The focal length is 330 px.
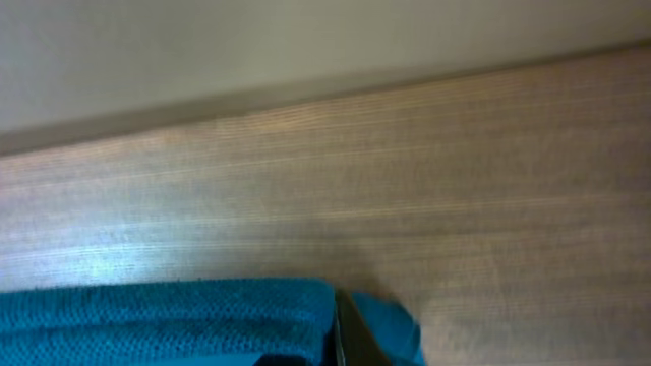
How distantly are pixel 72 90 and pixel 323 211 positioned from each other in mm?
204

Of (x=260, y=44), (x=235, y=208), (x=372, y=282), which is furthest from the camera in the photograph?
(x=235, y=208)

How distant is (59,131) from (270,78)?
20.0 cm

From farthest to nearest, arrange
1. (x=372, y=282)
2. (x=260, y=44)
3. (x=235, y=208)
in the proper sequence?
(x=235, y=208) > (x=372, y=282) > (x=260, y=44)

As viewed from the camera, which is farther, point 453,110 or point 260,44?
point 453,110

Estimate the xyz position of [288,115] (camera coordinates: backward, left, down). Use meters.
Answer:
(-0.293, 0.030, -0.059)

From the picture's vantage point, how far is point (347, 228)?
0.856 feet

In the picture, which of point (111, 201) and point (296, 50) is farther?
point (111, 201)

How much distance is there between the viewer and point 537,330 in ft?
0.742

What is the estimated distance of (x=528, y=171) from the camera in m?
0.256

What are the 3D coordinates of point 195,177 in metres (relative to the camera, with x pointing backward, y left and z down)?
(-0.288, 0.110, -0.004)

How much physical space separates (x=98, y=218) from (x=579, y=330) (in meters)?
0.386

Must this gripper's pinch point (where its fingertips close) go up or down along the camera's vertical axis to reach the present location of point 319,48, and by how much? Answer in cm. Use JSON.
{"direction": "up", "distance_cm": 12.6}

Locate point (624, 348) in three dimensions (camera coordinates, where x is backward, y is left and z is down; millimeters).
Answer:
(-218, -201, 110)

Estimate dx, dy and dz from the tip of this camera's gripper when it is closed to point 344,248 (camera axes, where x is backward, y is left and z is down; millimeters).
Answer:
(-162, -17, 17)

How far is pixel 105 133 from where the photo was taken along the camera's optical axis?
30.5 cm

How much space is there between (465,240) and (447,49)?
5.63 inches

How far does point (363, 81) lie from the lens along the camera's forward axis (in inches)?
10.80

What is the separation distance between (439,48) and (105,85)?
0.242 metres

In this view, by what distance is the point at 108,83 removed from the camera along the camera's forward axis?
23.1cm

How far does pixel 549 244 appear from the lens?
24.0cm

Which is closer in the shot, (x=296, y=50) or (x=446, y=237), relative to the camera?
(x=296, y=50)

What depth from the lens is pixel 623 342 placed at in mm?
219

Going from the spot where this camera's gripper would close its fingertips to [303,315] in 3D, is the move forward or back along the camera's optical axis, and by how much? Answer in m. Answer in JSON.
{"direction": "back", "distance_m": 0.023}

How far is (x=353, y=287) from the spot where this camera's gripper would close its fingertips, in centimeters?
16.2

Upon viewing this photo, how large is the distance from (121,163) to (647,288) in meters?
0.425

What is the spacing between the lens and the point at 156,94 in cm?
25.1
